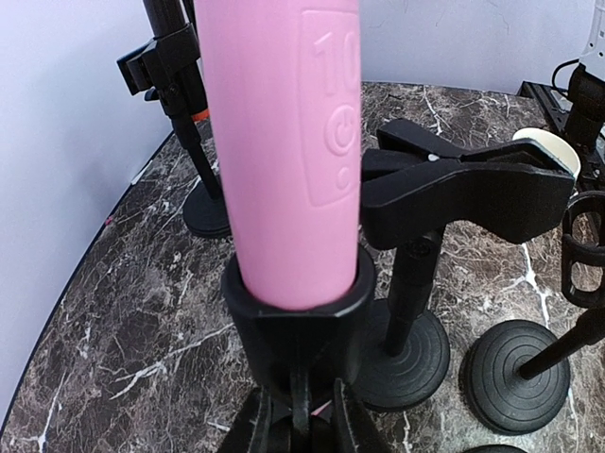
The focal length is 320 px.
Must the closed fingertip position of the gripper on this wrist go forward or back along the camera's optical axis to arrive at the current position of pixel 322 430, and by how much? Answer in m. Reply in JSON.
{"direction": "back", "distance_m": 0.019}

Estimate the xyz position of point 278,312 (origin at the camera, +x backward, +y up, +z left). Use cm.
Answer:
(-7.7, -2.1, 0.4)

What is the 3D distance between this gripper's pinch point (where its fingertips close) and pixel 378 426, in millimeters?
197

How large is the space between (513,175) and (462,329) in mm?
238

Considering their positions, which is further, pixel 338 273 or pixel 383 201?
pixel 383 201

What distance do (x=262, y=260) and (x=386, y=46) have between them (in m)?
0.668

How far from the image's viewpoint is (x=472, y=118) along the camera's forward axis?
472 millimetres

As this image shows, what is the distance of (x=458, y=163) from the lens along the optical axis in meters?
0.098

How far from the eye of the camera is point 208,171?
1.255 feet

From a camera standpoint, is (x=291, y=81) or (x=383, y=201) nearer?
(x=291, y=81)

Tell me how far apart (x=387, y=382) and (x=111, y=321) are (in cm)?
32.2

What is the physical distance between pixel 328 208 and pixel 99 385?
37.1cm

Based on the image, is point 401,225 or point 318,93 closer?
point 318,93

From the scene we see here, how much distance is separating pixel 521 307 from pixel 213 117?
0.340 m

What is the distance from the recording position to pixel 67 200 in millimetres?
413

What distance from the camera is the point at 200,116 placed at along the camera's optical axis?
345mm

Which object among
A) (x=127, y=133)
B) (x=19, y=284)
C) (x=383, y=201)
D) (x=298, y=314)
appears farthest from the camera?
(x=127, y=133)

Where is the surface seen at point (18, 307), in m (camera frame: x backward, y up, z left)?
(-0.333, -0.113, 0.390)

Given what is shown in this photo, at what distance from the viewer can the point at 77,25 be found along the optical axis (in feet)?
1.174

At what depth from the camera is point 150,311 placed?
13.66 inches

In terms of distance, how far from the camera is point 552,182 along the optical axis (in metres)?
0.083

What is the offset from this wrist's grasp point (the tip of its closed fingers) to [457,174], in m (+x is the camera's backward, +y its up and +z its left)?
(-0.004, 0.071, -0.051)

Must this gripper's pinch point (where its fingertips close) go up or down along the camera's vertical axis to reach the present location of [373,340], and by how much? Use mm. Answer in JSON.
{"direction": "down", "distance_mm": 46}

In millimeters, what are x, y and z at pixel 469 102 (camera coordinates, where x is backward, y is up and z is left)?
(-502, 228, -317)

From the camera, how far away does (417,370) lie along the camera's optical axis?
0.808ft

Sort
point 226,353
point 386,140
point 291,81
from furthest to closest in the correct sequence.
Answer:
point 226,353
point 386,140
point 291,81

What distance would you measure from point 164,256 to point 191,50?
25.4 cm
